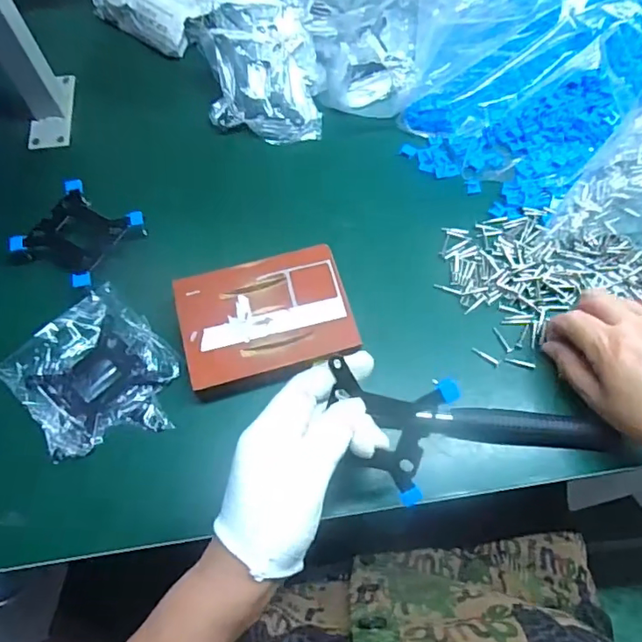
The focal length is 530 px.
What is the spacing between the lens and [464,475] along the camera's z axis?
0.412 meters

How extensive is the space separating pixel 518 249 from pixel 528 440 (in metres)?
0.175

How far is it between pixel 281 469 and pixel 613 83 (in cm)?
52.9

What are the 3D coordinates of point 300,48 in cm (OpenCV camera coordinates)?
(-2.0, -27.2, 53.1)

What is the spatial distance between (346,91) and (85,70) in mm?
300

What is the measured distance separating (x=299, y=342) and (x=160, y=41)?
0.387m

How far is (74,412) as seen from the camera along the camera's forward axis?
0.429 meters

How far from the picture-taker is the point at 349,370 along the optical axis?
32.7cm

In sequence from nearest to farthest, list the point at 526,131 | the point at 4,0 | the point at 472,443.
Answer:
the point at 472,443
the point at 4,0
the point at 526,131

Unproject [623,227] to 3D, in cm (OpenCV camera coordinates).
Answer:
(28.5, -8.8, 48.9)

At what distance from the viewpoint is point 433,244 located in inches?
19.22

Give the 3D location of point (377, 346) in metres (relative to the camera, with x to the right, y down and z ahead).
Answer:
(0.048, 0.022, 0.439)

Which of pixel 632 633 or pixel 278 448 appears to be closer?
pixel 278 448

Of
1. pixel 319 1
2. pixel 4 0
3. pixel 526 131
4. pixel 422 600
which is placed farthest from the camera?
pixel 319 1

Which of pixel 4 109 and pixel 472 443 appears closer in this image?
pixel 472 443

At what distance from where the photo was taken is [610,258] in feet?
1.560

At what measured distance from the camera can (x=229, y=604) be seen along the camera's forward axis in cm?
30.6

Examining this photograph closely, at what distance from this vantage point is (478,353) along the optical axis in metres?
0.443

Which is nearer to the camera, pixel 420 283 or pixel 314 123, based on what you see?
pixel 420 283

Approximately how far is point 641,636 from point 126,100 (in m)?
1.275

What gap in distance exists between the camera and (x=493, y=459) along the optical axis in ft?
1.362

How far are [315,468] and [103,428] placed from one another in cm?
20.2

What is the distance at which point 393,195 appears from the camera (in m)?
0.512
